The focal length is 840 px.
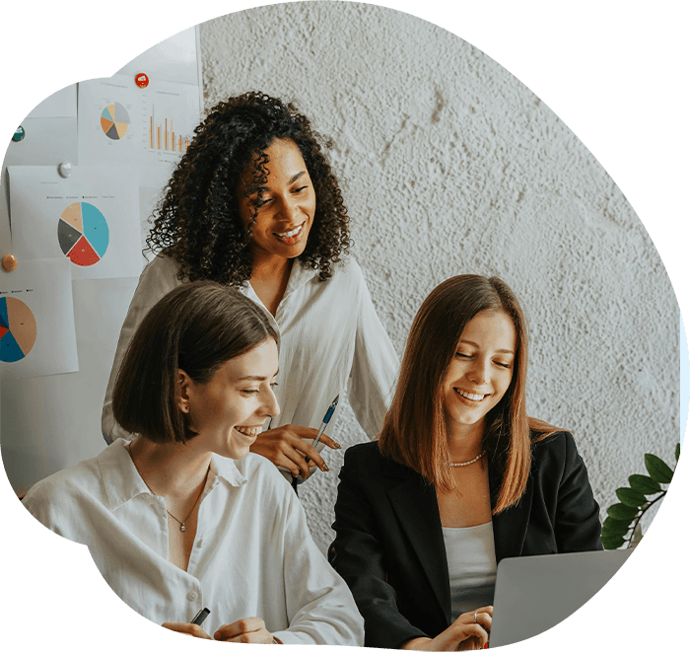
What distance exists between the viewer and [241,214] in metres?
1.80

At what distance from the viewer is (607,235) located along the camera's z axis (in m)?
1.85

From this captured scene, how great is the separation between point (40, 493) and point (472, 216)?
113 cm

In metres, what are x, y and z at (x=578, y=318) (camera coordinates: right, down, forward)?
(0.51, -0.02, 1.84)

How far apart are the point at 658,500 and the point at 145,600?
1.16 m

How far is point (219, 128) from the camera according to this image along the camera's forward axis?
1.82m

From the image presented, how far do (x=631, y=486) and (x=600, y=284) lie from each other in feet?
1.49

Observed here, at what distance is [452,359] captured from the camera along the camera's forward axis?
1.75 metres

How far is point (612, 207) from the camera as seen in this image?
1.85 metres

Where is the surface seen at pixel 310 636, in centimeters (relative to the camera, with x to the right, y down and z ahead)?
(-7, 65, 176)

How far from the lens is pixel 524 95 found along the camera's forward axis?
1859mm

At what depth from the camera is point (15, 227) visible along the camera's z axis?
75.2 inches

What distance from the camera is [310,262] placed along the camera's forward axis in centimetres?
184

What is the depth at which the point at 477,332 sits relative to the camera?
1.74 meters

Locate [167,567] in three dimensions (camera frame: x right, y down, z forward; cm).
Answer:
(-38, 51, 179)

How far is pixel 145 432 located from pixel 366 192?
705 millimetres

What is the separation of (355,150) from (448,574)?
0.93 metres

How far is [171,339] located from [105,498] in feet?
1.26
